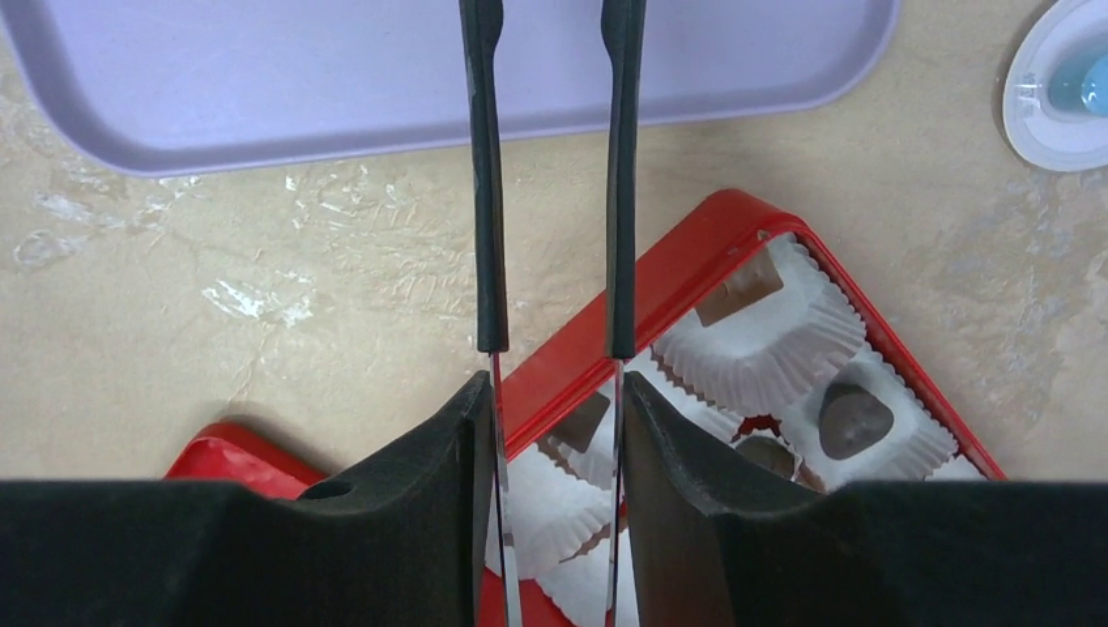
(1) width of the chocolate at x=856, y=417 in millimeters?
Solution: approx. 31 mm
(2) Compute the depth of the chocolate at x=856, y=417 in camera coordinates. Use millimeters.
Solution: approx. 249 mm
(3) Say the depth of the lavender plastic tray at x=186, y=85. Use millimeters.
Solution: approx. 208 mm
